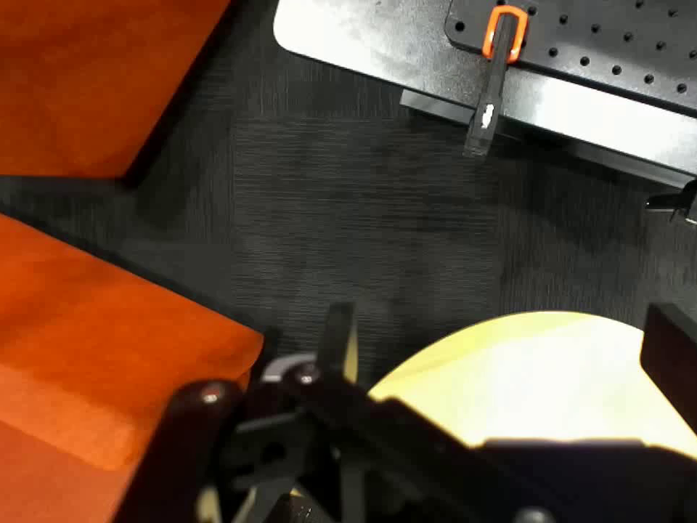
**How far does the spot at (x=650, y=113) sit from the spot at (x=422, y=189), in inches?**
29.4 inches

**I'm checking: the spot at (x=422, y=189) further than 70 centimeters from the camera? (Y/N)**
Y

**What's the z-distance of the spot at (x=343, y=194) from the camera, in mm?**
1181 millimeters

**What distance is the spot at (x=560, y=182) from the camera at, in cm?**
108.3 centimeters

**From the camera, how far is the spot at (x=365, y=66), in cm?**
46.6 centimeters

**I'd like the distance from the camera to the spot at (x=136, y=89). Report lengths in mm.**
1028 millimeters

